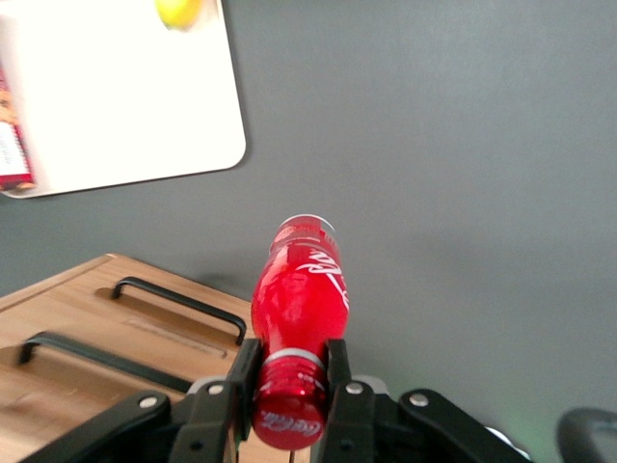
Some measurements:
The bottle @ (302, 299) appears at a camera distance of 16.5 cm.
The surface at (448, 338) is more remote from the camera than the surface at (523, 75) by 9.2 cm.
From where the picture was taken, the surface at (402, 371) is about 60.0 cm away.
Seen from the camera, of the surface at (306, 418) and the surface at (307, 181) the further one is the surface at (307, 181).
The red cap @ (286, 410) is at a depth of 12.1 cm.
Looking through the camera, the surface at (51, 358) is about 32.5 cm away.
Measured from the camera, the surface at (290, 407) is 12.1 cm away.
